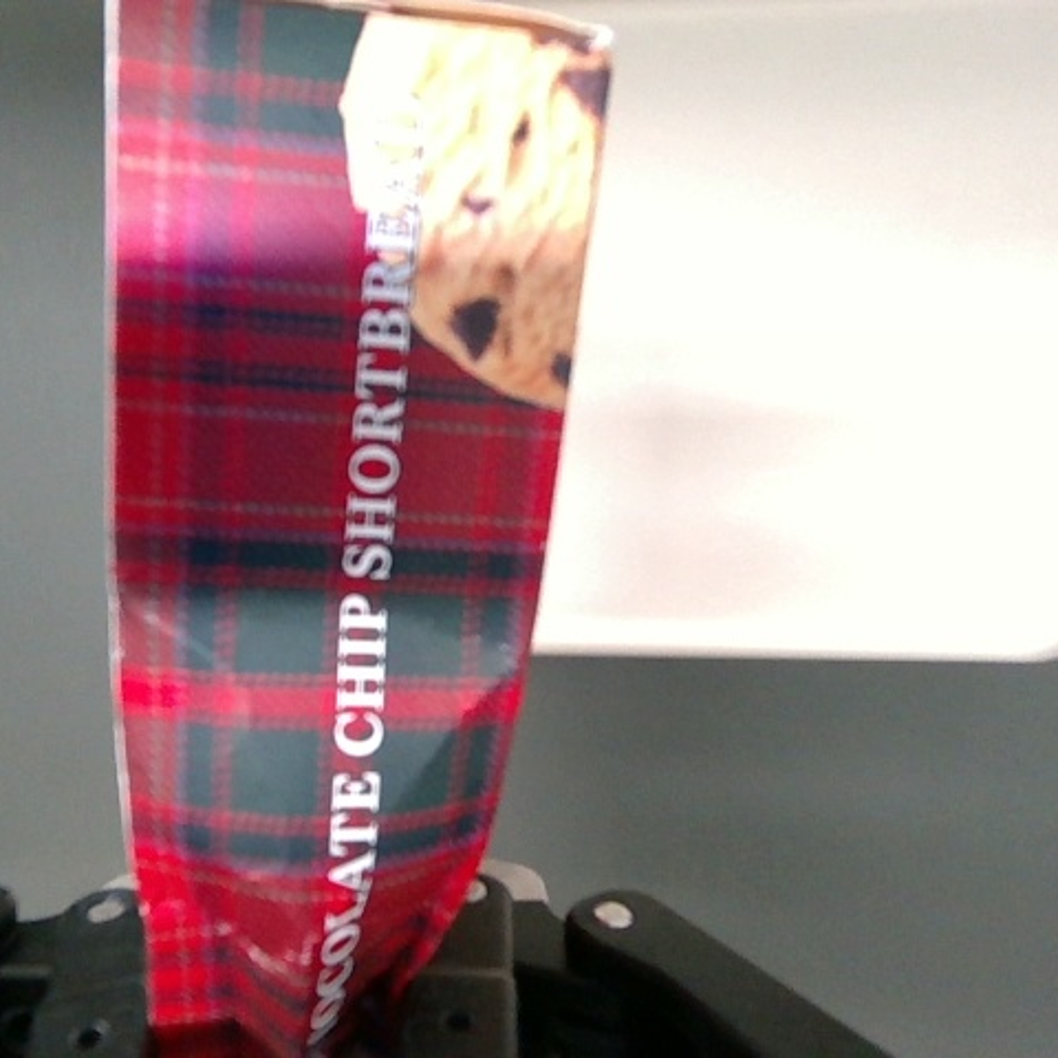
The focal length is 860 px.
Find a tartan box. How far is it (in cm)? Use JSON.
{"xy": [331, 554], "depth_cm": 7.9}
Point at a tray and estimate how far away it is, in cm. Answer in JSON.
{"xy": [849, 331], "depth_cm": 35.7}
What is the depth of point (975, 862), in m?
0.40
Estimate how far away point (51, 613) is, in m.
0.42
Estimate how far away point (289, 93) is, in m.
0.07
